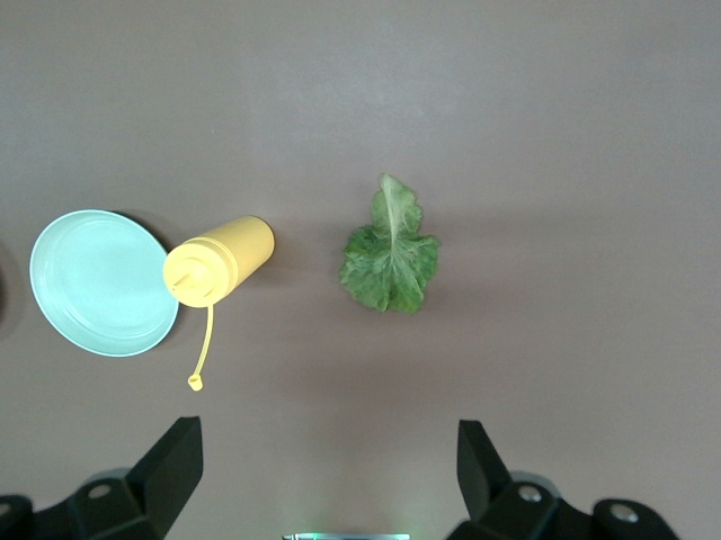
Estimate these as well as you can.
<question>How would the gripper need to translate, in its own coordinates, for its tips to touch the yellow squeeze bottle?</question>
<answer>126mm to the left, 39mm up, 235mm forward.</answer>
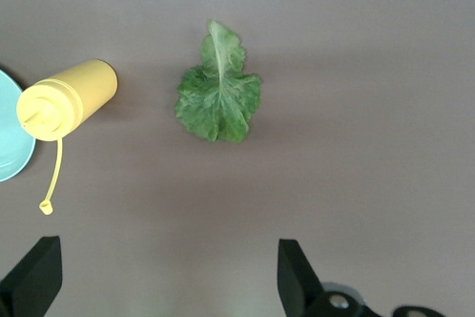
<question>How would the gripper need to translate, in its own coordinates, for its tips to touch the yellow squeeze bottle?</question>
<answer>128mm to the left, 46mm up, 222mm forward.</answer>
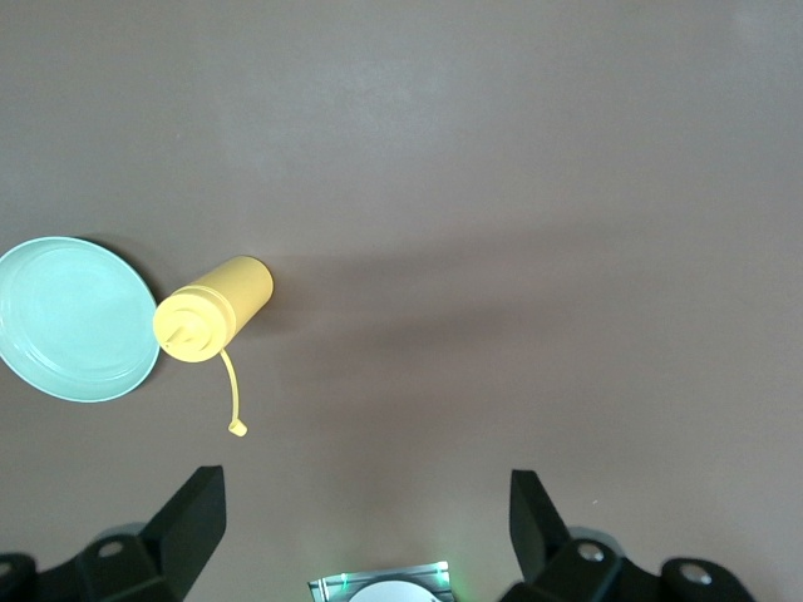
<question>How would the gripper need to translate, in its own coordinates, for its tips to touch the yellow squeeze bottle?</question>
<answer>153mm to the left, 21mm up, 241mm forward.</answer>
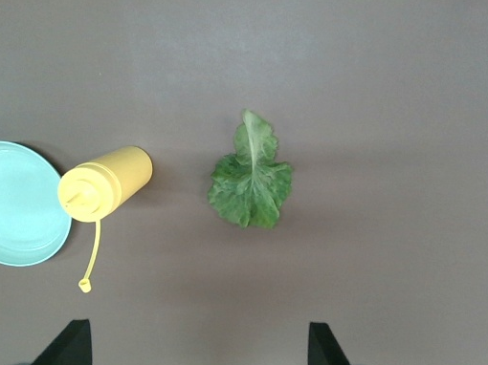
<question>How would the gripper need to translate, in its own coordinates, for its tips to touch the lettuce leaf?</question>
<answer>46mm to the right, 26mm up, 378mm forward.</answer>
